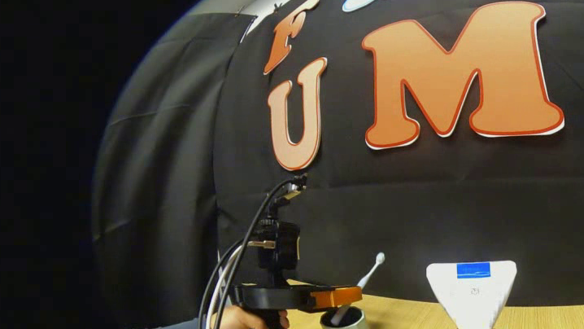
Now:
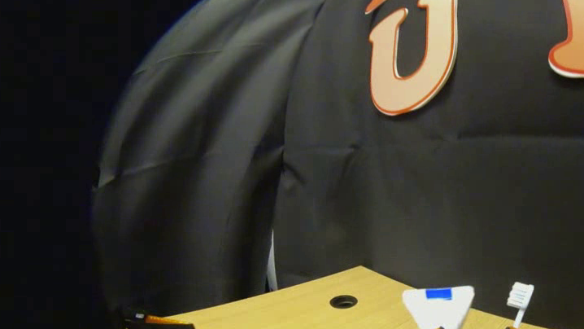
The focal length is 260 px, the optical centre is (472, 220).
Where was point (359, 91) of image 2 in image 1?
[267, 147]
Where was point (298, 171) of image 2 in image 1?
[229, 213]
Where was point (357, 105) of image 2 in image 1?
[266, 159]
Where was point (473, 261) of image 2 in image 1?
[352, 261]
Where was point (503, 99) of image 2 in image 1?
[348, 163]
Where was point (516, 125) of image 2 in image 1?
[356, 179]
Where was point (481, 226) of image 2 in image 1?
[350, 239]
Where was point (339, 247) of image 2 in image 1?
hidden
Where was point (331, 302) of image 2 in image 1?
hidden
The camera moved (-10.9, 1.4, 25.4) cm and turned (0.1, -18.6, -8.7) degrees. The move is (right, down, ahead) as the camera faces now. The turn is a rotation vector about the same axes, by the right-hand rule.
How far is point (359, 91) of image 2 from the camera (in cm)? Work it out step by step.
In image 1: (267, 147)
Lens distortion: too large to triangulate
Estimated depth ≈ 48.8 cm
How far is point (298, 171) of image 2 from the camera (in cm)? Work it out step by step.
In image 1: (229, 213)
Lens distortion: too large to triangulate
Estimated depth ≈ 57.6 cm
